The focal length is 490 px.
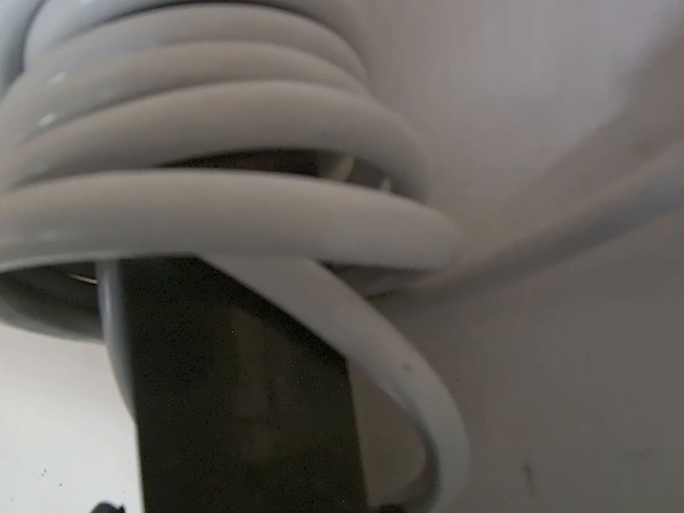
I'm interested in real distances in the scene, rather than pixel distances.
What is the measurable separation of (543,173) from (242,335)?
0.064 meters

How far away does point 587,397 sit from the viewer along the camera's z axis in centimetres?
10.0

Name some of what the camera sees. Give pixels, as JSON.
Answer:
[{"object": "grey-white cord", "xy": [194, 40]}]

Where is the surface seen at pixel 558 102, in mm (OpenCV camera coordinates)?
(38, -26, 98)

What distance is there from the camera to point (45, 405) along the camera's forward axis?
0.183 m

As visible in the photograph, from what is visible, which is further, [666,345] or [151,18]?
[666,345]

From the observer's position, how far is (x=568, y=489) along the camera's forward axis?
10.2 centimetres

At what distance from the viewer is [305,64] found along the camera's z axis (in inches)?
2.79

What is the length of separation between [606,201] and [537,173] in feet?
0.039

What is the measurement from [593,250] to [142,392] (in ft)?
0.263

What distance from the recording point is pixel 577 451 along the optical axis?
0.331ft

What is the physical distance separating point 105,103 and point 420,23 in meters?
0.072

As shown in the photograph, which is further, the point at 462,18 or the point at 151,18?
the point at 462,18

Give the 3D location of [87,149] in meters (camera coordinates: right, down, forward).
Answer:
(-0.033, -0.013, 0.059)

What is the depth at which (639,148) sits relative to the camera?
0.093 metres

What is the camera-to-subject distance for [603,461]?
0.325ft

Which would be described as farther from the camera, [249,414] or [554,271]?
[554,271]

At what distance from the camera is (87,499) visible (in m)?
0.169
